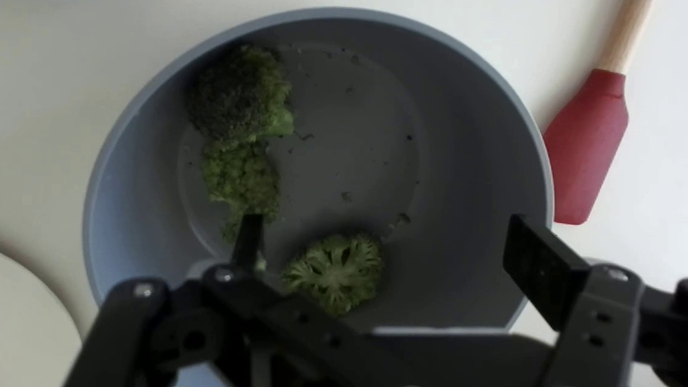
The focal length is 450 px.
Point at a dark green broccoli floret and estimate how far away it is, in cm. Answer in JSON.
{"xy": [237, 112], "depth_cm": 21.9}
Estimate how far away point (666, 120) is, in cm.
32.1
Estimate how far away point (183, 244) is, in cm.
28.4
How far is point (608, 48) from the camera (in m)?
0.295
